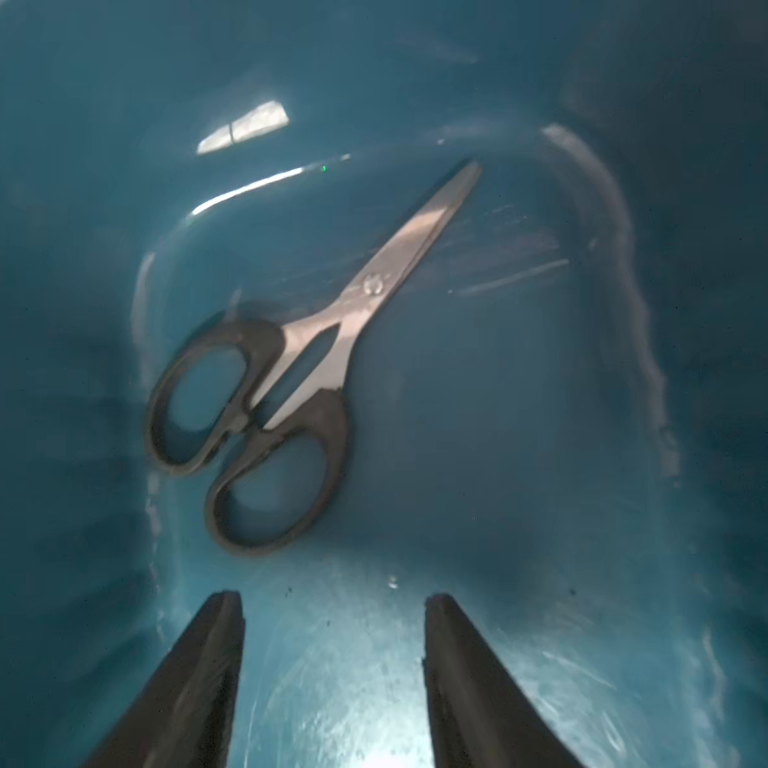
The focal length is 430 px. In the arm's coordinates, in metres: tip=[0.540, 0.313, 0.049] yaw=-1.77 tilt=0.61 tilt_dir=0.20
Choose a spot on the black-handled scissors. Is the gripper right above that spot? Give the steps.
Black-handled scissors: at (271, 345)
Where the gripper would land: (355, 579)
Gap right in the image ≈ -0.025 m
Gap up in the image ≈ 0.063 m
Image right, in the arm's axes = (cos(yaw), sin(yaw)) = (cos(-1.77), sin(-1.77)) = (-0.198, -0.980)
Image up, in the arm's axes = (-sin(yaw), cos(yaw)) = (0.980, -0.198)
Move = gap right × image right + gap up × image up = -0.025 × (-0.198, -0.980) + 0.063 × (0.980, -0.198) = (0.067, 0.012) m
New position = tip + move = (0.540, 0.313) + (0.067, 0.012) = (0.607, 0.325) m
Distance to move = √(0.067² + 0.012²) = 0.068 m
Lined up (within 0.02 m)? 0.068 ≥ 0.02, so no
